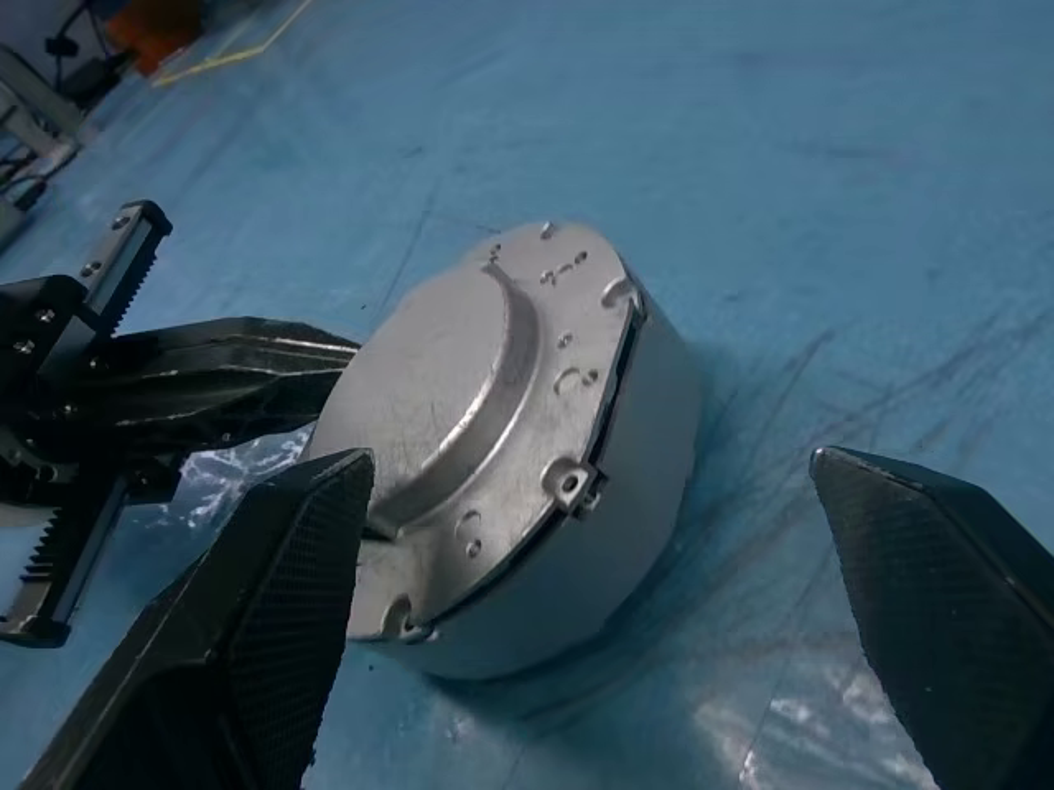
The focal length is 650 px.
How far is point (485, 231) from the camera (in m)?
0.248
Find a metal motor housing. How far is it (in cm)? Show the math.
Position in the image: (524, 395)
Edge pixels: (358, 640), (643, 288)
Size in pixels = √((643 − 358)² + (640 − 288)²) = 453 px
Actual size ≈ 8.0 cm
Depth = focal length × actual size ÷ size in pixels = 650 × 8.0 ÷ 453 = 11.5 cm
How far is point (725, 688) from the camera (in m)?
0.117
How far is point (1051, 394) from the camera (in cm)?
11.9
